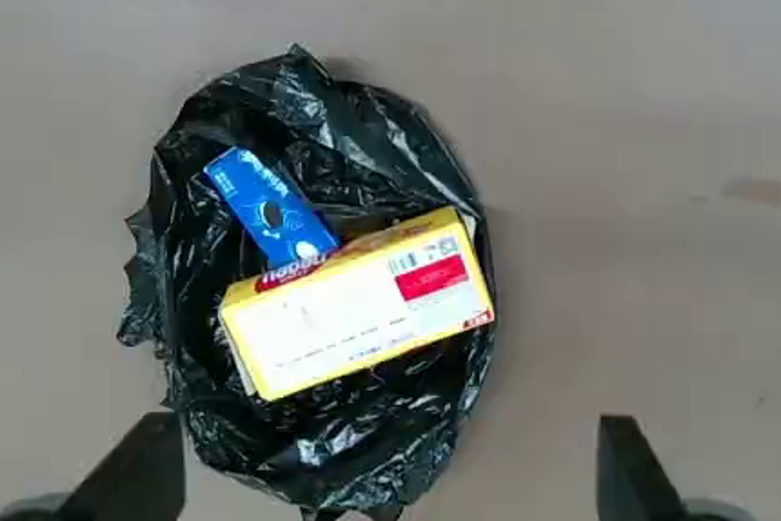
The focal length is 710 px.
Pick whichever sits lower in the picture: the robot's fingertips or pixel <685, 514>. Pixel <685, 514> is lower in the picture.
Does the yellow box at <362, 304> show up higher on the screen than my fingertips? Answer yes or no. Yes.
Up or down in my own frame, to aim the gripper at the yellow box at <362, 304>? You'd move down.
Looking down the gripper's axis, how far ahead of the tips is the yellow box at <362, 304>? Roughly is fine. I'd say 39 cm.
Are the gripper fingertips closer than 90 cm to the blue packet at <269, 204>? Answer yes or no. yes
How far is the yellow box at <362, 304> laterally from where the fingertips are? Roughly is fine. Probably 5 cm to the left.
